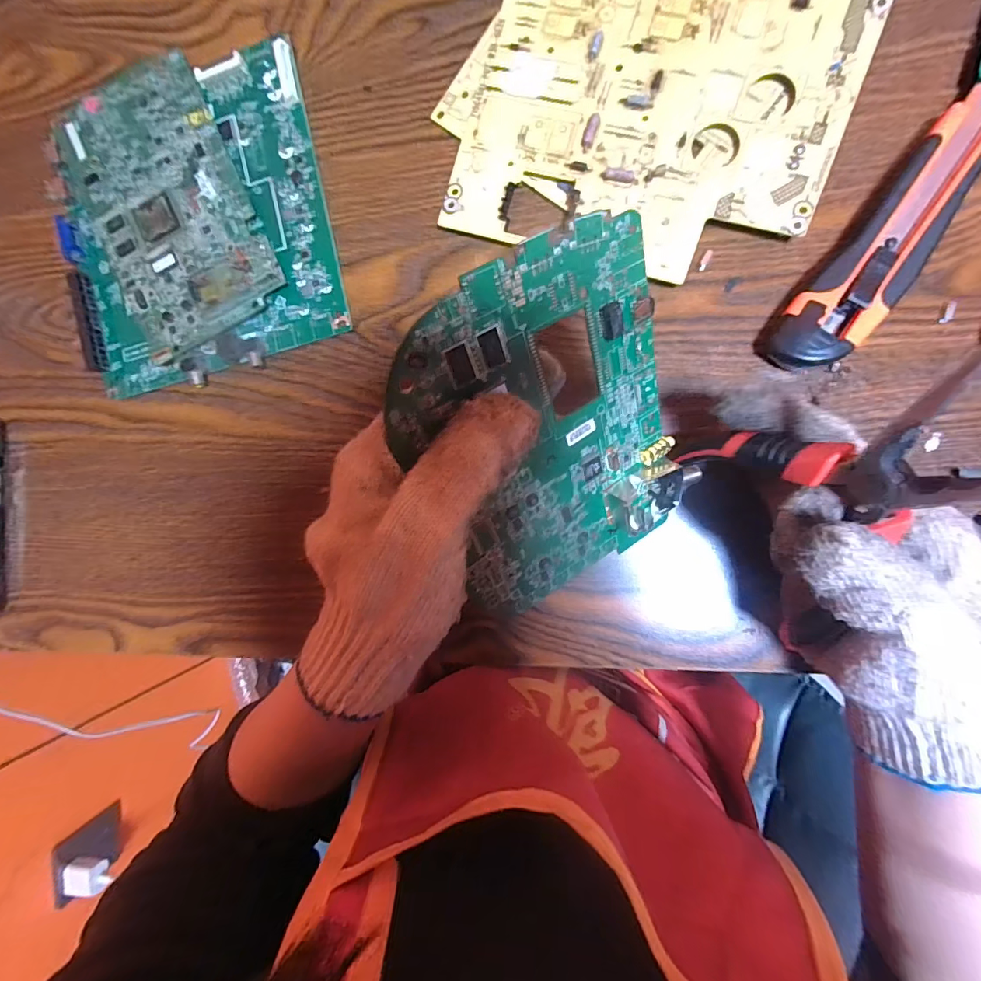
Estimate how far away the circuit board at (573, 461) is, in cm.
19.0
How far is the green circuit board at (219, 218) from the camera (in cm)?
28.4
